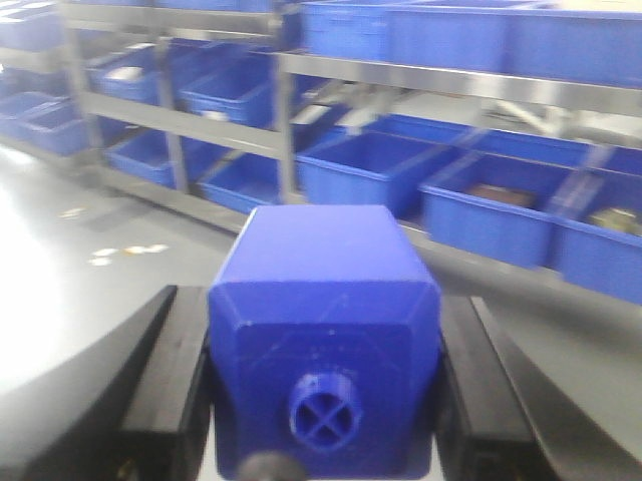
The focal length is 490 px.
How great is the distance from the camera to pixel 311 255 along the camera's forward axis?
10.2 centimetres

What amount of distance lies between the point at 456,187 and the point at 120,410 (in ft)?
5.412

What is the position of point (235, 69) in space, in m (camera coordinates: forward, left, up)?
(2.264, 0.338, 0.680)

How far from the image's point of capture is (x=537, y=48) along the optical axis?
1.181m

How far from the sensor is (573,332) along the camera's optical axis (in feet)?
5.665

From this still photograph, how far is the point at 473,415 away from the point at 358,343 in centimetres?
2.1

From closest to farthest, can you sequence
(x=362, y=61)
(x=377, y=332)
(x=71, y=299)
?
(x=377, y=332) < (x=362, y=61) < (x=71, y=299)

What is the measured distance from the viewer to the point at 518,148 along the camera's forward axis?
5.925 ft

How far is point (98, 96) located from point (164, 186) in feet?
1.698

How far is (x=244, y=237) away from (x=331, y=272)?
27 mm

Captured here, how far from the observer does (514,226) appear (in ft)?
4.298

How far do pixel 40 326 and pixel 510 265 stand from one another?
174.3 centimetres

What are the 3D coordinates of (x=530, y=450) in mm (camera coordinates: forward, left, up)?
(70, -31, -33)

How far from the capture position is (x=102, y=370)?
79 millimetres

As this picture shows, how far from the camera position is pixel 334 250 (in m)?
0.104

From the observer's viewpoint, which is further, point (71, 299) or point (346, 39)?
point (71, 299)

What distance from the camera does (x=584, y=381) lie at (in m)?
1.548

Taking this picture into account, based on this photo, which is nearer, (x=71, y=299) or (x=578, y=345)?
(x=578, y=345)

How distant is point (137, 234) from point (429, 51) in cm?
174.3

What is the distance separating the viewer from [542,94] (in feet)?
3.781

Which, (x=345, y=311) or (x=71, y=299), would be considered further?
(x=71, y=299)

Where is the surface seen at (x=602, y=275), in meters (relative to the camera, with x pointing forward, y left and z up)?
(1.234, -0.724, -0.140)

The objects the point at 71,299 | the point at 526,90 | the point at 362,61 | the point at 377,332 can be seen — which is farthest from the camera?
the point at 71,299
